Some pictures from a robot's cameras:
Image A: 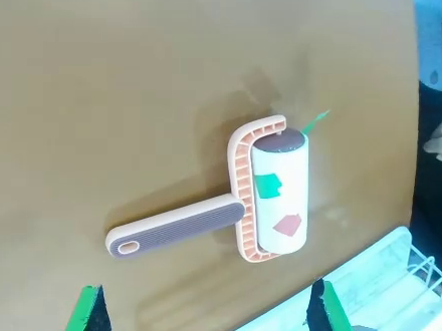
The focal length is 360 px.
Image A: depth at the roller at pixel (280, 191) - 28.0 cm
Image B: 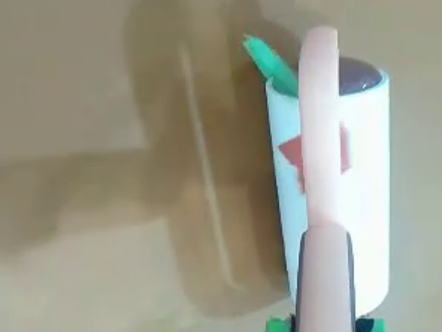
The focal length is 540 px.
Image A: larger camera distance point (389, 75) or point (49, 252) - point (389, 75)
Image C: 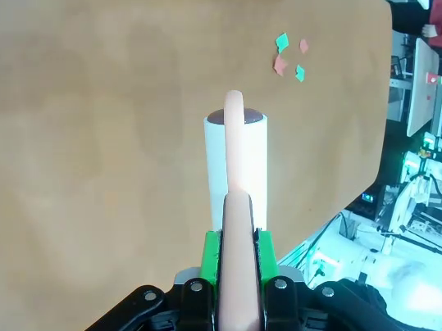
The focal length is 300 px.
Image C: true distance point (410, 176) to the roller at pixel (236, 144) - 189.6 cm
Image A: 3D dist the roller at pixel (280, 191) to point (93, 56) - 16.8 cm
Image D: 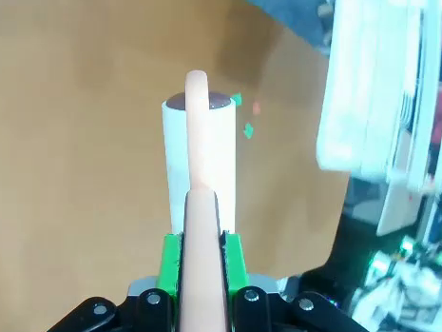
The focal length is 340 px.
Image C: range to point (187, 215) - 36.4 cm
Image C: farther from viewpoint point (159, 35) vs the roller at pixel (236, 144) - point (159, 35)
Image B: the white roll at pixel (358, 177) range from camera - 19.0 cm
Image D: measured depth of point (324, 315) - 9.7 cm
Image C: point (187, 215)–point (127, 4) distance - 25.1 cm
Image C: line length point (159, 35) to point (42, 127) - 14.4 cm
